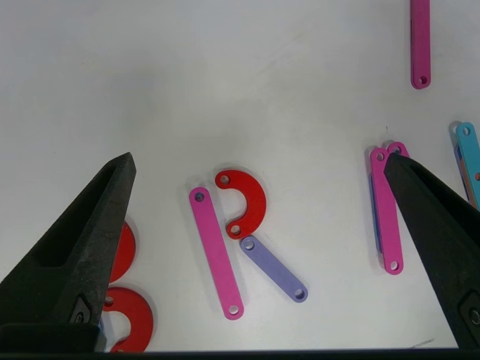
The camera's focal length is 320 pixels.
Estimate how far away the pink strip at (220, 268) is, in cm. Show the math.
Real size ≈ 13.2 cm
Endpoints: (196, 187), (236, 319)
Apparent size = √((236 − 196)² + (319 − 187)²) = 138 px
Depth = focal length × real size / apparent size = 320 × 13.2 / 138 = 30.6 cm
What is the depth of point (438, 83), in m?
0.351
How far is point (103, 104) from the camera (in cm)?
31.5
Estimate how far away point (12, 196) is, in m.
0.304
